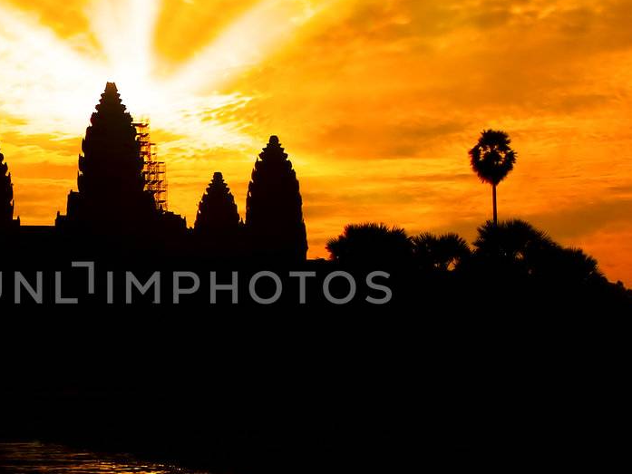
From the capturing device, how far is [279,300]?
66.5 metres

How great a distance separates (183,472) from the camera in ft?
78.0

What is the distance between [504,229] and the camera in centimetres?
7277

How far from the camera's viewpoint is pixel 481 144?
8052 cm

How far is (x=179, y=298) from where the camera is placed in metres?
72.2

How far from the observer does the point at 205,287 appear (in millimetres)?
72834

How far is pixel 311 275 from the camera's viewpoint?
71695 millimetres
